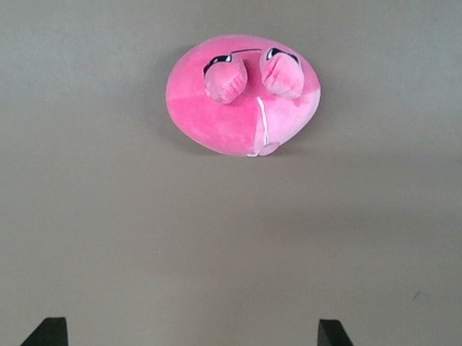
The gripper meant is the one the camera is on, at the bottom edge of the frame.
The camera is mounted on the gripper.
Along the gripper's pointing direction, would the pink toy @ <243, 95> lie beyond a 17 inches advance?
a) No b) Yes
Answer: a) No
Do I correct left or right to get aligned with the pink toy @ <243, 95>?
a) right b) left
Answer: a) right
